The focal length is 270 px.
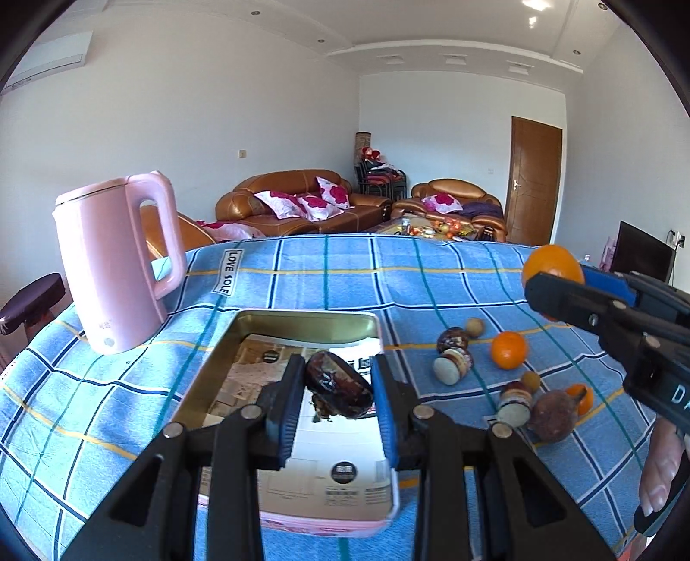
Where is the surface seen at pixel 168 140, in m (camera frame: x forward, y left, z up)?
(1.624, 1.448, 1.327)

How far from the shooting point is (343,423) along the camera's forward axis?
0.659ft

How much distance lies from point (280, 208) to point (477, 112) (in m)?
3.48

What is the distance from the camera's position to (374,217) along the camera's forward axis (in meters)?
3.09

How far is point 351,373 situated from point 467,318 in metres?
0.29

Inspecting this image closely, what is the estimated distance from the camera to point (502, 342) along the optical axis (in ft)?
0.81

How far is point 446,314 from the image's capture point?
1.144 feet

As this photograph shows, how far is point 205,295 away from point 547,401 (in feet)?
1.45

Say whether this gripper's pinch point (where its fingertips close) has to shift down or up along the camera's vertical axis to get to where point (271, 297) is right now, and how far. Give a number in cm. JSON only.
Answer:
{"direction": "up", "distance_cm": 3.2}

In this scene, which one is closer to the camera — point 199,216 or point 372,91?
point 199,216

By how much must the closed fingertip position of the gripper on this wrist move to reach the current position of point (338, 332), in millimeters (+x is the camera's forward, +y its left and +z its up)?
(150, -2, -4)

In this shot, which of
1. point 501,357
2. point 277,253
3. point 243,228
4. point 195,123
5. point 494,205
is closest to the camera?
point 501,357

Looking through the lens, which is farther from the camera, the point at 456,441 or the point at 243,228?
the point at 243,228

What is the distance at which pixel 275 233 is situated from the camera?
1.94 meters

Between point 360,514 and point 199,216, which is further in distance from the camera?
point 199,216

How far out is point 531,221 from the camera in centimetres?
322.5

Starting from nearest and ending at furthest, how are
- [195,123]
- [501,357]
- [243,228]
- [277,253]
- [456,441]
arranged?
[456,441] < [501,357] < [277,253] < [243,228] < [195,123]

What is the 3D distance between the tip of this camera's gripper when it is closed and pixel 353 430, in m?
0.10

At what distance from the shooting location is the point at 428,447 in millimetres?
64

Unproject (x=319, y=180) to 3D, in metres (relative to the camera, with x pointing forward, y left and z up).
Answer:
(3.014, 0.216, 1.404)

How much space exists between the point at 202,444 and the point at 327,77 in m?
4.39

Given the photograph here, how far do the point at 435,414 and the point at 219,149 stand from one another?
2.76 metres

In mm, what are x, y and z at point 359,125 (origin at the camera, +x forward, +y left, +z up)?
(3949, -389, 2997)

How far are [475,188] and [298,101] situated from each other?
8.954 ft

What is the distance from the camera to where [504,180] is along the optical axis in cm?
320.4

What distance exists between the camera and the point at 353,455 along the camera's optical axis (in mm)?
173

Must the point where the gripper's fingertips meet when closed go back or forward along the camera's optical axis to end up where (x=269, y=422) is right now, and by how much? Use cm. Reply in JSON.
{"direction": "back", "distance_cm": 5.6}
